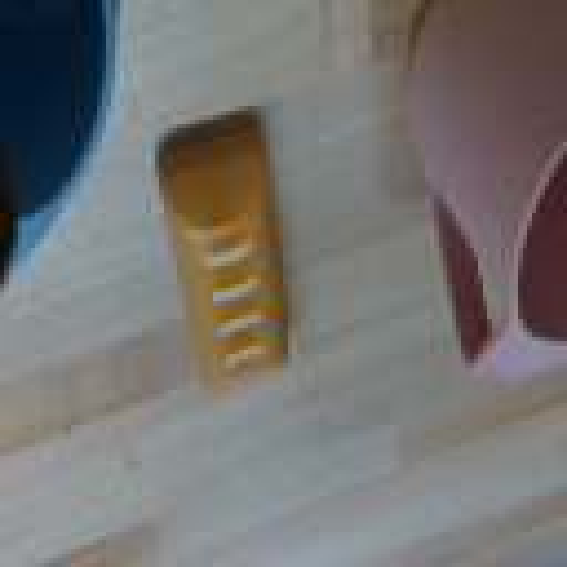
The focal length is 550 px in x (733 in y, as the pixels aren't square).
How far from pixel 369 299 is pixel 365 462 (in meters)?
0.103

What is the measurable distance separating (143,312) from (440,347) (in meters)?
0.175

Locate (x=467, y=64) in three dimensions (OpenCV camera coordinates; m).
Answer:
(0.069, -0.061, 0.207)

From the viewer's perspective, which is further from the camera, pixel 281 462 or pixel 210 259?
pixel 281 462

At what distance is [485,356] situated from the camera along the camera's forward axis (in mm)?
214

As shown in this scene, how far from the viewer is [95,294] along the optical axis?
10.37 inches

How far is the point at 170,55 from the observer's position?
22.0 cm

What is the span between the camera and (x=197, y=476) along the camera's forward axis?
13.19 inches

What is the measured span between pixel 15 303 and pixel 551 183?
250 millimetres

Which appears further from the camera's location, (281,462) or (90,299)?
(281,462)

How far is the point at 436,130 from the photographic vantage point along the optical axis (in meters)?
0.223

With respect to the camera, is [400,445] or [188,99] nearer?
[188,99]

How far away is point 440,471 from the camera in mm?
384

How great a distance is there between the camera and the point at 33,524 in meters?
0.323

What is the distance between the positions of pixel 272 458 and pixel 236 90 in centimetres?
18.1

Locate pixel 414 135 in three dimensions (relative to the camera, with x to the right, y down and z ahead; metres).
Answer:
(0.059, -0.050, 0.249)

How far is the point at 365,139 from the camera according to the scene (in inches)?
10.16
